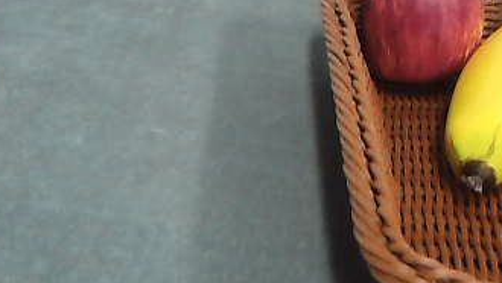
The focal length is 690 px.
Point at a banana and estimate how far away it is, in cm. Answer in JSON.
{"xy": [489, 114], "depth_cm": 32.7}
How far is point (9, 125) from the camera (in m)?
0.35
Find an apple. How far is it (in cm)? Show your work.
Pixel: (425, 0)
Edge pixels: (364, 19), (482, 19)
Apparent span = 482 - 364 = 118 px
Actual span ≈ 6.5 cm
Distance from the camera = focal length * actual span / apparent span = 690 * 6.5 / 118 = 38.0 cm
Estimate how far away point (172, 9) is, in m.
0.49
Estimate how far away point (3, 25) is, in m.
0.44
